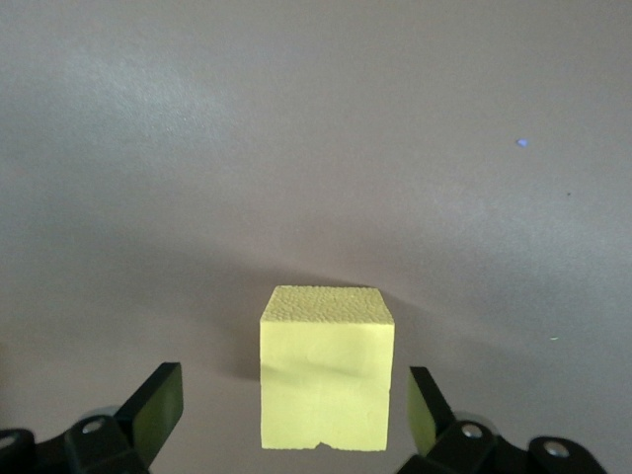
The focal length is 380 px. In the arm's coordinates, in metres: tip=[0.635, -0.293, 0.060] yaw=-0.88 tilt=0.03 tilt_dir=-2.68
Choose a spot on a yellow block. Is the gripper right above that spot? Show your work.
Yellow block: pixel (326, 367)
Where the gripper would land: (296, 378)
Offset right in the picture: about 0.013 m
Offset up in the picture: about 0.005 m
Picture right, in the arm's axes = (cos(yaw), sin(yaw)) = (cos(-0.88), sin(-0.88)) = (0.637, -0.771)
Picture up, in the arm's axes = (-sin(yaw), cos(yaw)) = (0.771, 0.637)
Move = offset right * picture right + offset up * picture up = 0.013 * (0.637, -0.771) + 0.005 * (0.771, 0.637) = (0.012, -0.007) m
Goal = tip + move = (0.635, -0.293) + (0.012, -0.007) = (0.647, -0.300) m
Length of the move = sqrt(0.012^2 + (-0.007)^2) = 0.014 m
Lined up (within 0.02 m)? 0.014 < 0.02, so yes
